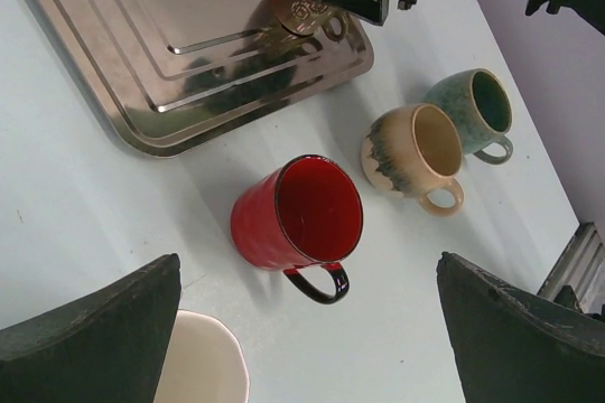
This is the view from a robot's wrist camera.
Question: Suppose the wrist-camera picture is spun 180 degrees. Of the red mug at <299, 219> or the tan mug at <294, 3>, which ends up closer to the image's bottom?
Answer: the tan mug

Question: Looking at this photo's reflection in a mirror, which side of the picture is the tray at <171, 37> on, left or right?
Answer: right

